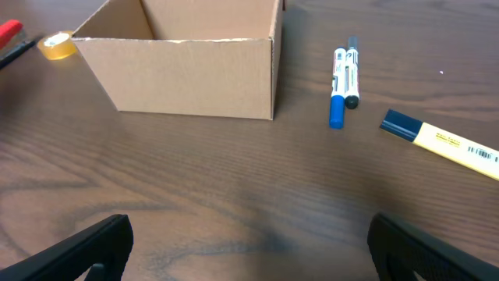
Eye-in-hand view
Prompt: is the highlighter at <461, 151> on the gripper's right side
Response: yep

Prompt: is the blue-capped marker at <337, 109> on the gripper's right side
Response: yep

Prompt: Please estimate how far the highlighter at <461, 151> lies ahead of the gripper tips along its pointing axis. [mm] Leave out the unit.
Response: 132

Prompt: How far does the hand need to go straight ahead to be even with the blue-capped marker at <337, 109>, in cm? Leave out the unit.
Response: 18.7

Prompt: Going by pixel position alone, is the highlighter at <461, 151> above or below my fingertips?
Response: above

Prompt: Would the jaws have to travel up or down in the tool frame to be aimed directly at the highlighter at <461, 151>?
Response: down

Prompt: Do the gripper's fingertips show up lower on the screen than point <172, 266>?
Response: nope

